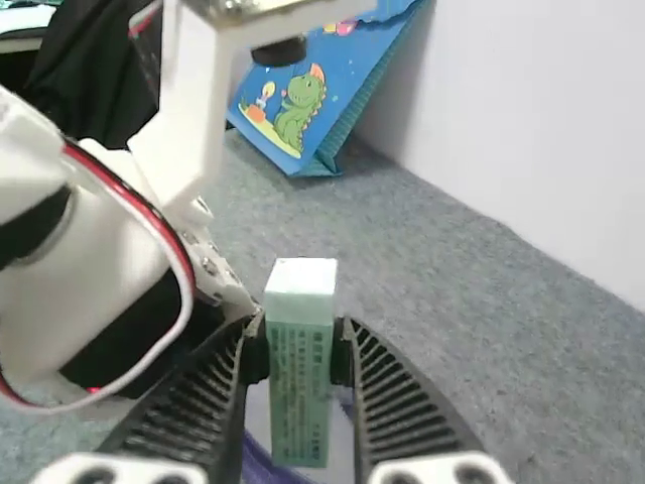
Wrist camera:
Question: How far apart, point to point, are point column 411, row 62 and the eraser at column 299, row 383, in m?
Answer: 0.51

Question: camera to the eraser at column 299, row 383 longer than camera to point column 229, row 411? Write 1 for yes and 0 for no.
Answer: 1

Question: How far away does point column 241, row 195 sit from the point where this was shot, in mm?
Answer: 537

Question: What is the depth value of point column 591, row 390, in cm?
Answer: 36

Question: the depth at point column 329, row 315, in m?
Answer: 0.11

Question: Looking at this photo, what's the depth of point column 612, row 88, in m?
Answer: 0.40

